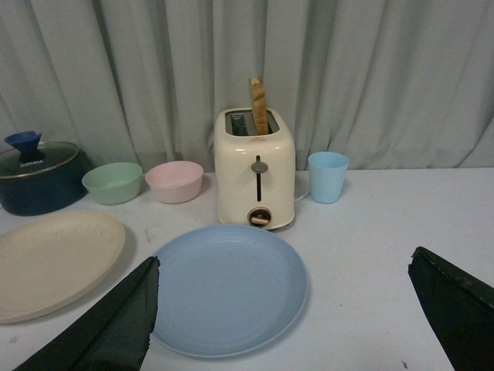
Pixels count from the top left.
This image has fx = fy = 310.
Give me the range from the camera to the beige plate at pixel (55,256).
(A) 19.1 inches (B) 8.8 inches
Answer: (A)
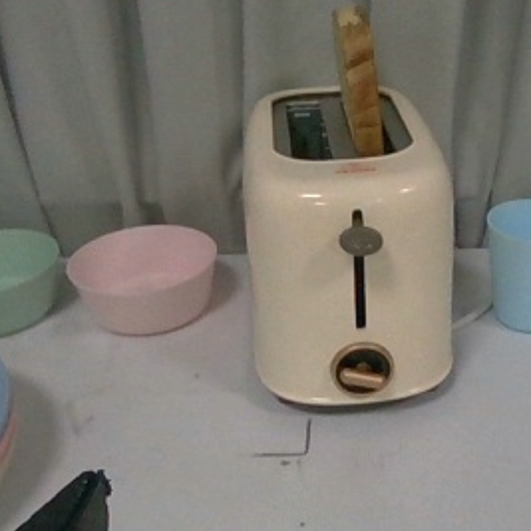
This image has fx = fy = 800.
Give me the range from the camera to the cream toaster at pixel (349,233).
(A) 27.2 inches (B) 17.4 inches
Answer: (B)
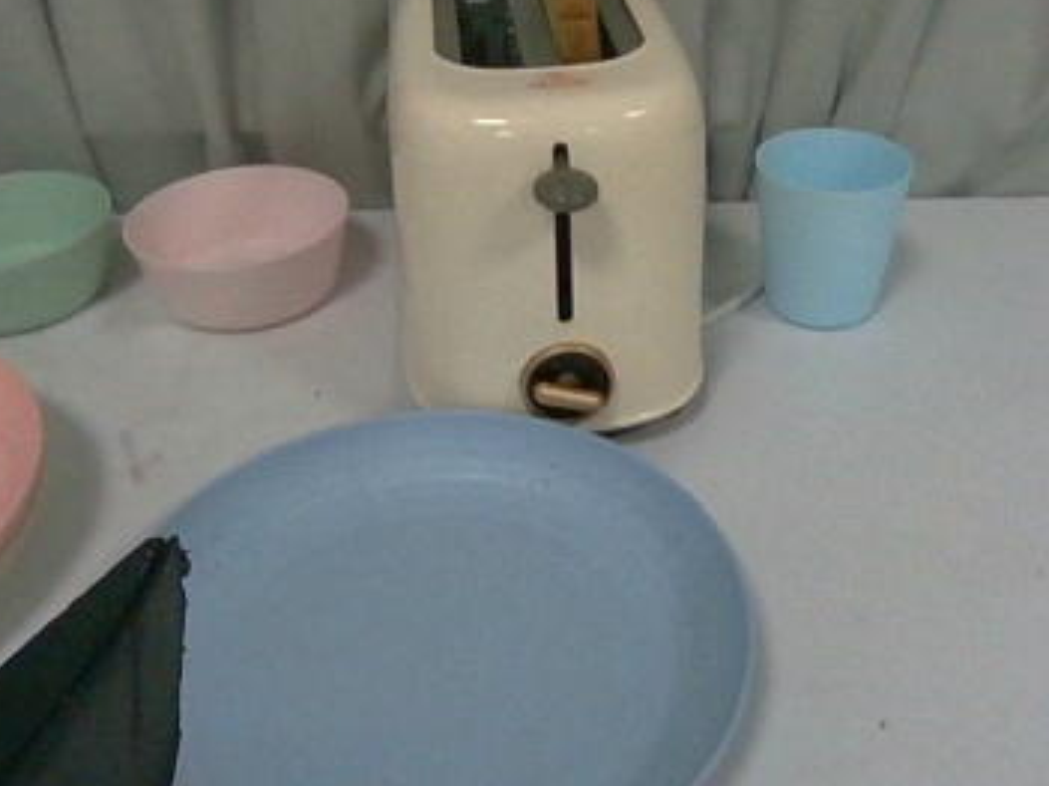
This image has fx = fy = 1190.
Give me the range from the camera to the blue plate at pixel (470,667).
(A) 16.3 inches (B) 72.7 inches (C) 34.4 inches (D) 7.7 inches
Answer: (A)
